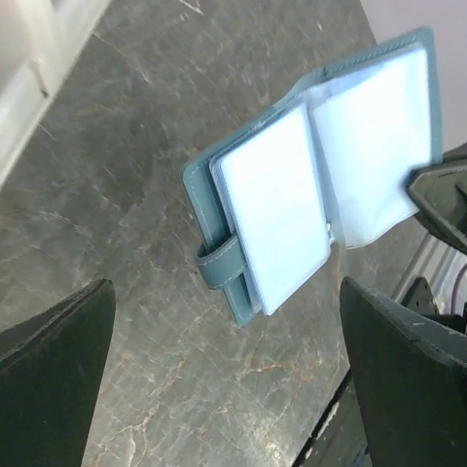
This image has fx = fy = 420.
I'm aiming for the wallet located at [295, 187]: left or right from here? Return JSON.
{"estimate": "right"}
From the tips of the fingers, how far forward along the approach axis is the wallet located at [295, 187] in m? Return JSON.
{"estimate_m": 0.067}
